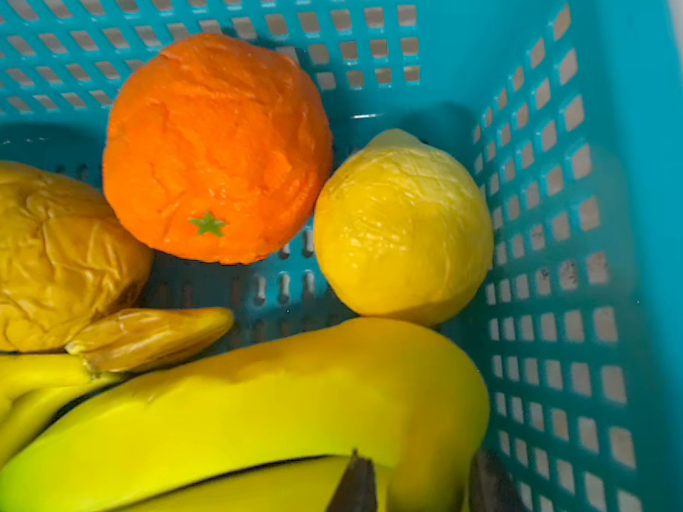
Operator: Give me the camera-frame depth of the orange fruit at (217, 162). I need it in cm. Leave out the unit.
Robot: 14.0
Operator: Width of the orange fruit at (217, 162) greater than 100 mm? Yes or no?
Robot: no
